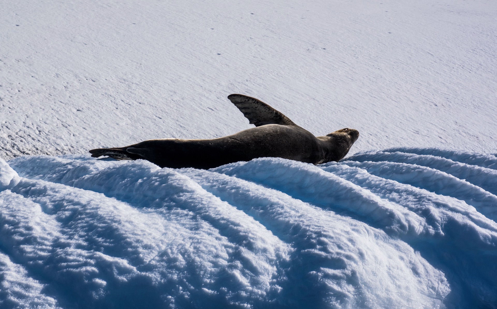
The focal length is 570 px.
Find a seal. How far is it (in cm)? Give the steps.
Location: (242, 142)
Edge pixels: (91, 154), (358, 134)
Size in the image = √((358 - 91)² + (154 - 134)²) = 268 px
Actual size ≈ 220.0 cm
Distance from the camera = focal length × actual size / size in the image = 570 × 220.0 / 268 = 467.9 cm
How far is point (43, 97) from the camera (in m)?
5.385
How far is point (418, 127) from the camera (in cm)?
638.4
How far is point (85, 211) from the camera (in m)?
3.215
